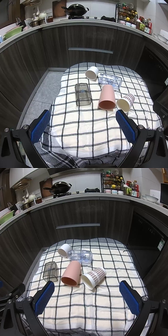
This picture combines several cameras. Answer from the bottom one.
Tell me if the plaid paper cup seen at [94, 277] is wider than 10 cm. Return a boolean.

false

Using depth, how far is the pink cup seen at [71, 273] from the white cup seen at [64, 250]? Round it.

17 cm

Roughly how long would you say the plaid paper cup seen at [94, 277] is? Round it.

10 cm

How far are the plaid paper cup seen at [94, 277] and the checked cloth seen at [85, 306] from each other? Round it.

12 cm

